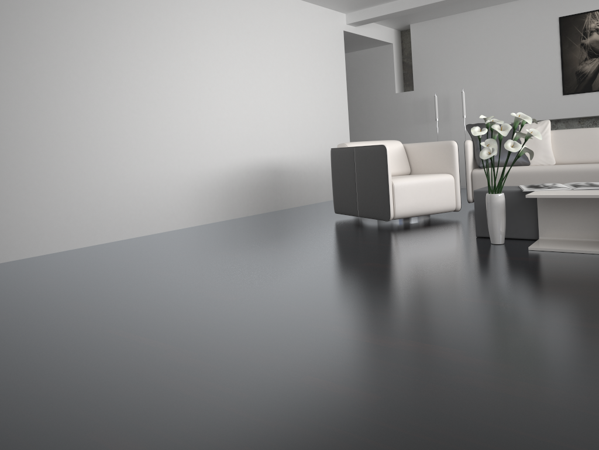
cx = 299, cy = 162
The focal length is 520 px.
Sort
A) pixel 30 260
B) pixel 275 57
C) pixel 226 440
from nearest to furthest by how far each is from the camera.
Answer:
pixel 226 440
pixel 30 260
pixel 275 57

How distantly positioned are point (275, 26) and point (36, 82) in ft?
9.43

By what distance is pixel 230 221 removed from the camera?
5079 millimetres

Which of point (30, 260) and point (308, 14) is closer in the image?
point (30, 260)

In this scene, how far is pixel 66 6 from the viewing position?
13.1 feet

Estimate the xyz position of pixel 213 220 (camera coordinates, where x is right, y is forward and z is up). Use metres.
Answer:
(-0.85, 5.09, -0.57)

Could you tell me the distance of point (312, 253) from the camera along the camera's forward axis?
3.23m

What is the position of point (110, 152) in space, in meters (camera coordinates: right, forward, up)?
(-1.55, 4.24, 0.09)

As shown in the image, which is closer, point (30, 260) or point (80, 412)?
point (80, 412)

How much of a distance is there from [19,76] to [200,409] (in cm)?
323

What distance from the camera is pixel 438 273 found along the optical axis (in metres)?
2.53

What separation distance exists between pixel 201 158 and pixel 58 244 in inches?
61.1

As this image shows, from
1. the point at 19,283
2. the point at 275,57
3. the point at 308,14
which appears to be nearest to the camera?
the point at 19,283

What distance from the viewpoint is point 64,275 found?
3039 mm

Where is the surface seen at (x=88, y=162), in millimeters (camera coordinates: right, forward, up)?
(-1678, 4087, 9)

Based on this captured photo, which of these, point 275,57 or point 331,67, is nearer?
point 275,57

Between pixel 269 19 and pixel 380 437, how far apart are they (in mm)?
5237

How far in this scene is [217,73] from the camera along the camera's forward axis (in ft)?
17.0

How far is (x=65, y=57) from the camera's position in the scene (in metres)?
3.98

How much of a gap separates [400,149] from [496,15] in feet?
11.2

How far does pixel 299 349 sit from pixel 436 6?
567 cm

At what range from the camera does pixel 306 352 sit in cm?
163

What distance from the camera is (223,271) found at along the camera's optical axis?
2871 mm
